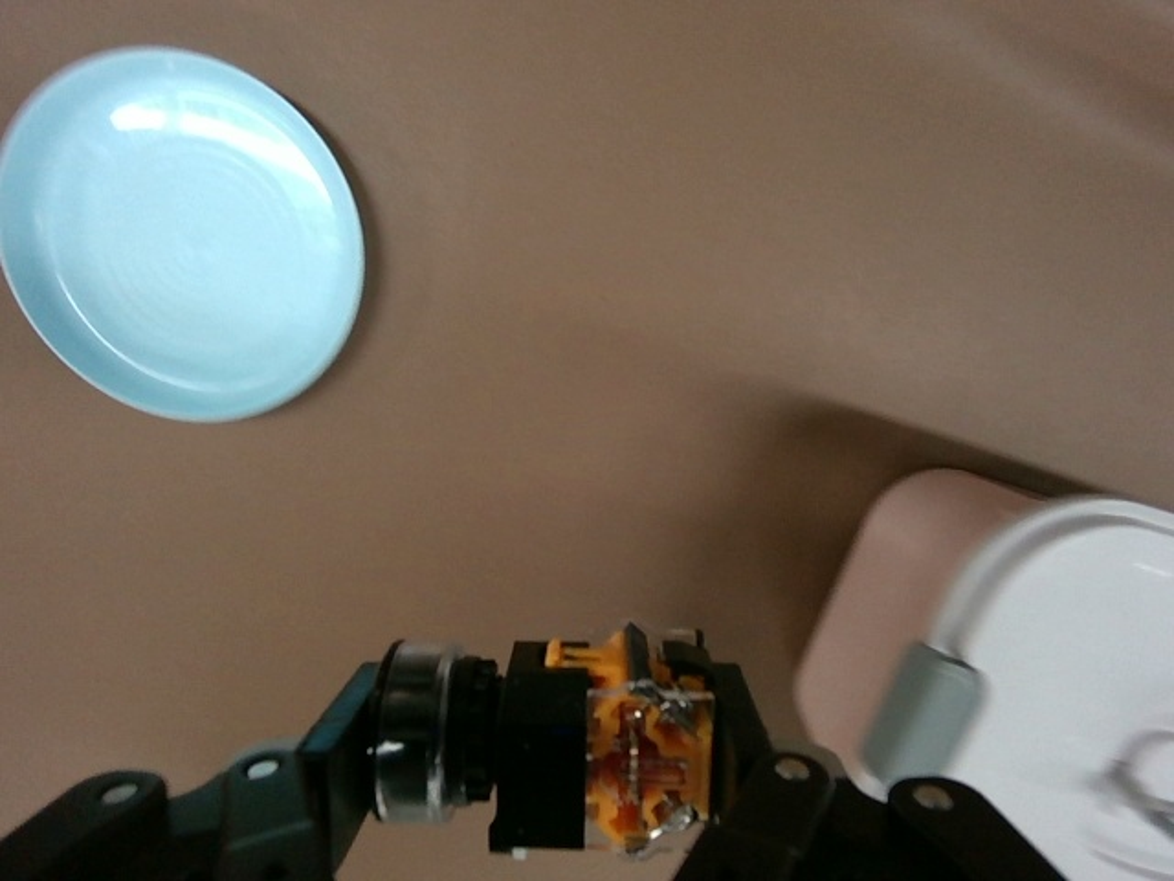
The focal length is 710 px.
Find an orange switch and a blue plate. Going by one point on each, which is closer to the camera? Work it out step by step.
Orange switch: at (597, 744), depth ≈ 13.3 cm
Blue plate: at (186, 228), depth ≈ 37.8 cm
Depths: 13.3 < 37.8
Closer to the camera: orange switch
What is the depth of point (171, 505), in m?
0.42
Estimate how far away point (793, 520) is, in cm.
44.8
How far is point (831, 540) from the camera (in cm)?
45.4
